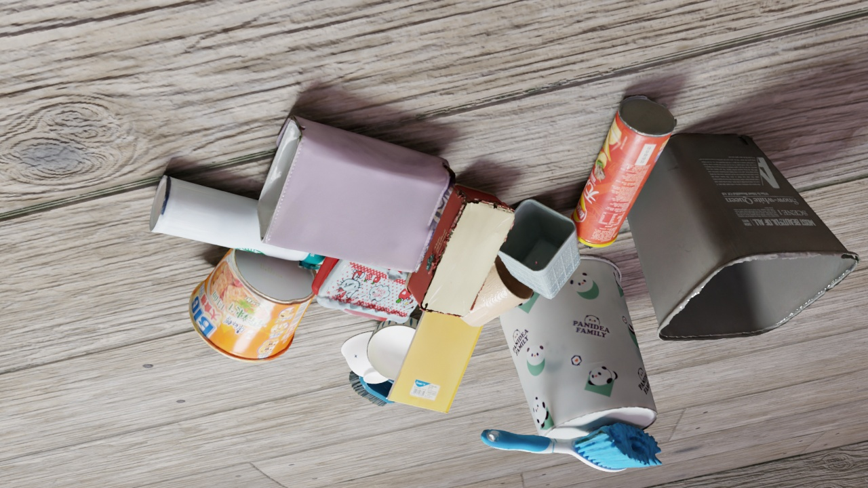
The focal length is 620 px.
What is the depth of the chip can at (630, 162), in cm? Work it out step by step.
Edges: (654, 101), (580, 242)
Actual span across the view ≈ 20.6 cm
Span in pixels = √((654 − 580)² + (242 − 101)²) = 159 px
Distance from the camera = focal length × actual span / span in pixels = 620 × 20.6 / 159 = 80.3 cm
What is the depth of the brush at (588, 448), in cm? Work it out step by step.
Edges: (486, 445), (651, 436)
Actual span across the view ≈ 24.2 cm
Span in pixels = √((651 − 486)² + (445 − 436)²) = 165 px
Distance from the camera = focal length × actual span / span in pixels = 620 × 24.2 / 165 = 90.9 cm
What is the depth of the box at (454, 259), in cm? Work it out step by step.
Edges: (488, 193), (432, 311)
Actual span across the view ≈ 17.3 cm
Span in pixels = √((488 − 432)² + (311 − 193)²) = 131 px
Distance from the camera = focal length × actual span / span in pixels = 620 × 17.3 / 131 = 81.9 cm
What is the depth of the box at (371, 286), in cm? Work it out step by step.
Edges: (313, 282), (417, 303)
Actual span across the view ≈ 14.4 cm
Span in pixels = √((417 − 313)² + (303 − 282)²) = 106 px
Distance from the camera = focal length × actual span / span in pixels = 620 × 14.4 / 106 = 84.2 cm
